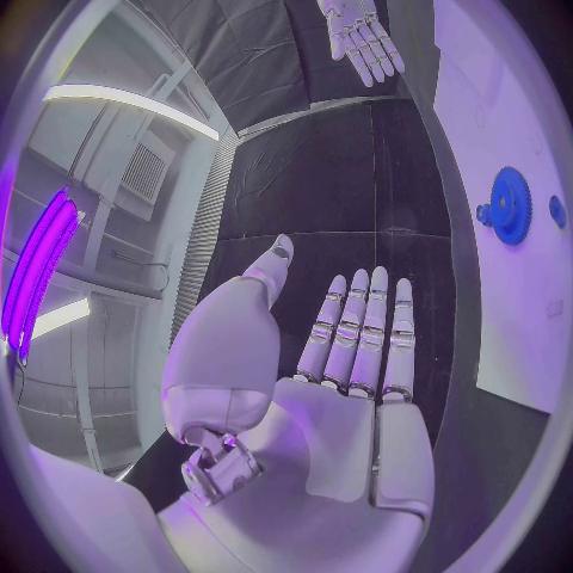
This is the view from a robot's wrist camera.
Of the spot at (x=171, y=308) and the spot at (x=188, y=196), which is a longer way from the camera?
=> The spot at (x=188, y=196).
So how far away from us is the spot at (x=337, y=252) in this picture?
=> About 676 mm.
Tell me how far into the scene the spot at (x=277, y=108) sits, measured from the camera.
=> About 900 mm.
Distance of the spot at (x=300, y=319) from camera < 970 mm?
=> Yes.
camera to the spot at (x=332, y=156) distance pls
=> About 757 mm.
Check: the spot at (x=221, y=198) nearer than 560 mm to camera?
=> No.
